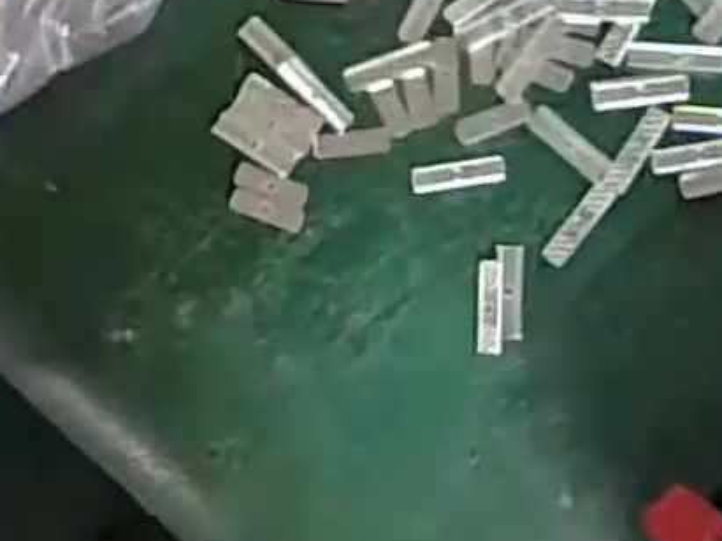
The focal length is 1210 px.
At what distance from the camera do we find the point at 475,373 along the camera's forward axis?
0.395 metres

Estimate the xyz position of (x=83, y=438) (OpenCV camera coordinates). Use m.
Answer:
(-0.096, 0.058, 0.414)

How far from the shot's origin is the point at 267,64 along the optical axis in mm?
407

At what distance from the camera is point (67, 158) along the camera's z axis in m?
0.409

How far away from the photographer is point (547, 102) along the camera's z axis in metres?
0.401

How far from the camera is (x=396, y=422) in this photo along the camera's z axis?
1.291 ft

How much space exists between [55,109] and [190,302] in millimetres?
81

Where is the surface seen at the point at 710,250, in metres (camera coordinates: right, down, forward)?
(0.112, -0.006, 0.393)

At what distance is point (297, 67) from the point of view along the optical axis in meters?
0.405

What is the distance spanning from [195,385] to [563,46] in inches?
6.50

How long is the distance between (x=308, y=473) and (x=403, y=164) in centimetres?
10.7

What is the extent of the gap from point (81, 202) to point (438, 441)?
14.5 centimetres

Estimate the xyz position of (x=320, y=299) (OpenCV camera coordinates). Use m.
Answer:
(-0.013, 0.010, 0.402)

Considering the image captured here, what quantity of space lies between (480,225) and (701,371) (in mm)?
84

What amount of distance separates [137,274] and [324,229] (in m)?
0.065

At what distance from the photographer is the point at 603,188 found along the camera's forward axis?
0.397m

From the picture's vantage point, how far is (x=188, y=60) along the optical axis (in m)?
0.410

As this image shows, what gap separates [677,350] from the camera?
39.1 centimetres
